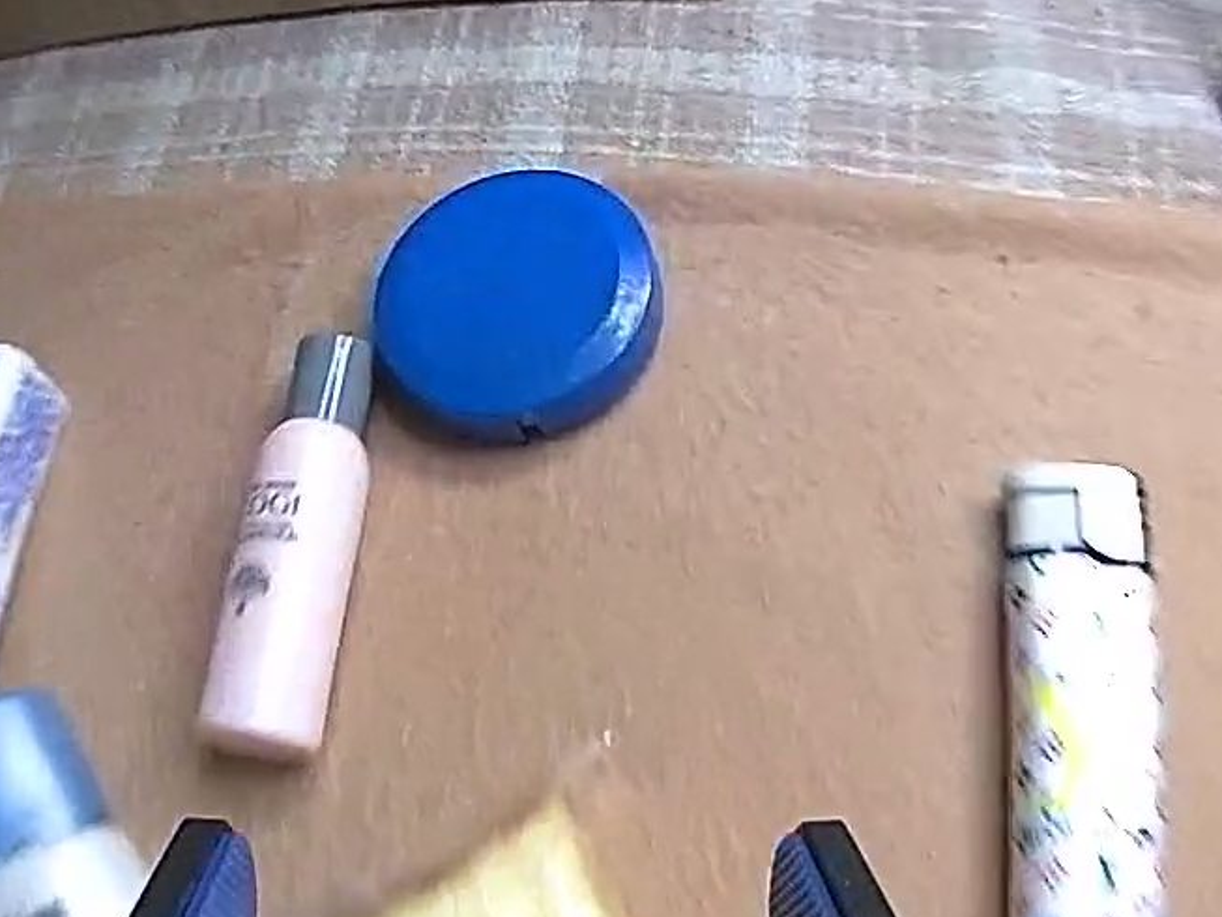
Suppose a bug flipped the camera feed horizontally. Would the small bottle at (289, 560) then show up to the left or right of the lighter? right
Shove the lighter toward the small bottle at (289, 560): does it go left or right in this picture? left
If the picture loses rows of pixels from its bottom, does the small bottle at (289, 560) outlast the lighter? yes
